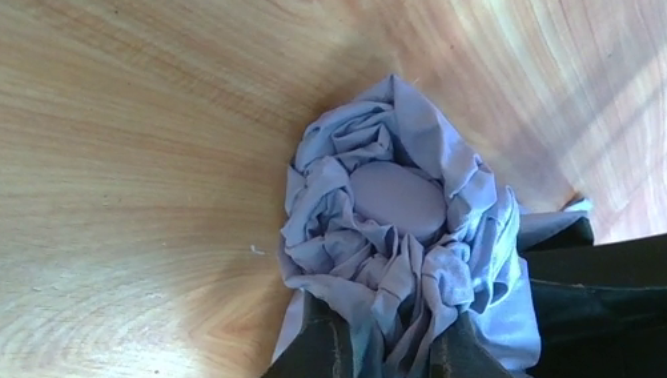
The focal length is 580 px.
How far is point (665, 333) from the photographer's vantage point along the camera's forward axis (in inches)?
6.13

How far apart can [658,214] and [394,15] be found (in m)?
0.49

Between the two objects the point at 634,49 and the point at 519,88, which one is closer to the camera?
the point at 519,88

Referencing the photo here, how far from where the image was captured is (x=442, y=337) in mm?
102

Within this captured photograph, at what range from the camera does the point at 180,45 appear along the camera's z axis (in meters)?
0.10

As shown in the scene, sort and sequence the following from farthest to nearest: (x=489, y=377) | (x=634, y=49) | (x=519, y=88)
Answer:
1. (x=634, y=49)
2. (x=519, y=88)
3. (x=489, y=377)

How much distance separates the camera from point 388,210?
12.5cm

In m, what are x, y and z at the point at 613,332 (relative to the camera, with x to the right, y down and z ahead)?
(0.085, 0.044, 0.164)

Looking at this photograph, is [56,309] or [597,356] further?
[597,356]

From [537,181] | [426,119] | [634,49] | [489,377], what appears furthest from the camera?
[537,181]

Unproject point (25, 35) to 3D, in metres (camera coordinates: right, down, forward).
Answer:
(-0.040, -0.020, 0.082)

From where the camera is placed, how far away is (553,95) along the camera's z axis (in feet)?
0.63

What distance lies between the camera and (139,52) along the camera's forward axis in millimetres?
93

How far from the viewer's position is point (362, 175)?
0.13 meters

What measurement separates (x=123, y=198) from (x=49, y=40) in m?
0.03

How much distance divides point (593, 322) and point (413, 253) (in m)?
0.08

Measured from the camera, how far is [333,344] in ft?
0.33

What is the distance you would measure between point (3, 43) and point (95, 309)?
0.207 feet

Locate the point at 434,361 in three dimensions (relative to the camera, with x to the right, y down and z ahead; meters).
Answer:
(0.017, 0.028, 0.092)

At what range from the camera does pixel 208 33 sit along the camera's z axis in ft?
0.32

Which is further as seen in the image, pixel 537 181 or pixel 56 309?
pixel 537 181

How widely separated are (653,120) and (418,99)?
0.22m

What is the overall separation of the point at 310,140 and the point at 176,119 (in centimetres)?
3.1
